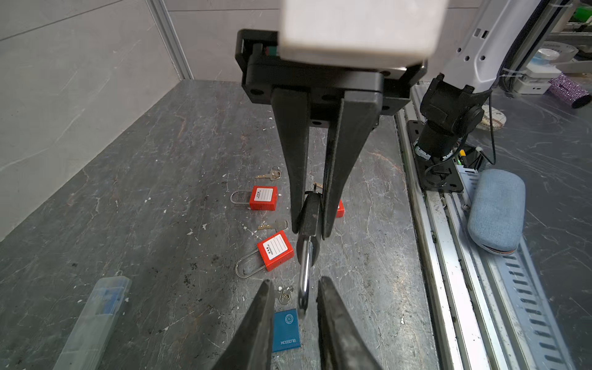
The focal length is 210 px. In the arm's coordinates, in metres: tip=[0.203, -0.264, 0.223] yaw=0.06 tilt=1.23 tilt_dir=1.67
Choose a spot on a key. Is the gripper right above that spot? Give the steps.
Key: pixel (280, 225)
Spot straight below the gripper: (293, 295)
Error right in the image ~ -0.040 m
Error up in the image ~ 0.160 m
Image right, in the arm's axes = (cos(yaw), sin(yaw)) = (cos(0.06), sin(0.06)) = (0.998, 0.060)
Image up, in the arm's axes = (-sin(yaw), cos(yaw)) = (-0.060, 0.998)
Move = error right * image right + error up * image up = -0.040 * (0.998, 0.060) + 0.160 * (-0.060, 0.998) = (-0.050, 0.157) m
Goal = tip + move = (0.203, -0.264) + (-0.050, 0.157) = (0.153, -0.107) m
Distance to move = sqrt((-0.050)**2 + 0.157**2) = 0.165 m
Lined up (within 0.02 m)? 0.165 >= 0.02, so no
